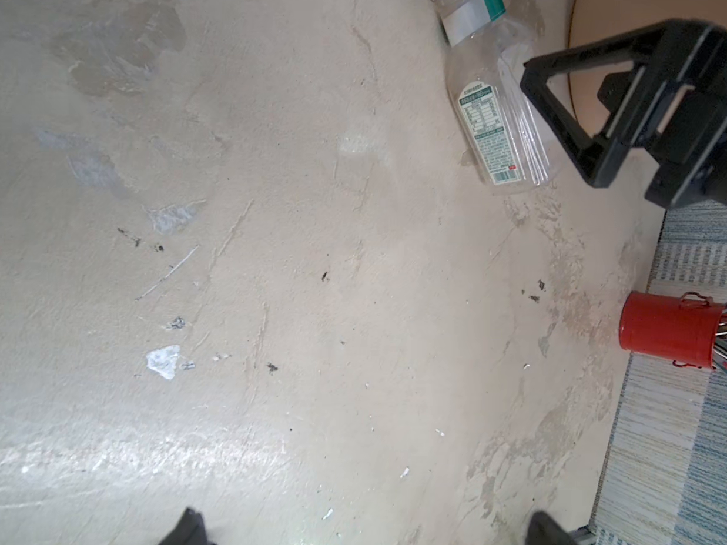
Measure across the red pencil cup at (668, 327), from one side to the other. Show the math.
Real span ≈ 8.5 cm
Opposite edges: (663, 357), (675, 297)
Apparent span = √((675 − 663)² + (357 − 297)²) = 61 px
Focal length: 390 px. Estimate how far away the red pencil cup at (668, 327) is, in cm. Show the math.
Depth = focal length × real span / apparent span = 390 × 8.5 / 61 = 54.3 cm
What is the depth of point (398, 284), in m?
0.31
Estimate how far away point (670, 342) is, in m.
0.57
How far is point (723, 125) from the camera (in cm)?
16.4
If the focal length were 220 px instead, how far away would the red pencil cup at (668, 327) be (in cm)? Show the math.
Depth = focal length × real span / apparent span = 220 × 8.5 / 61 = 30.7 cm
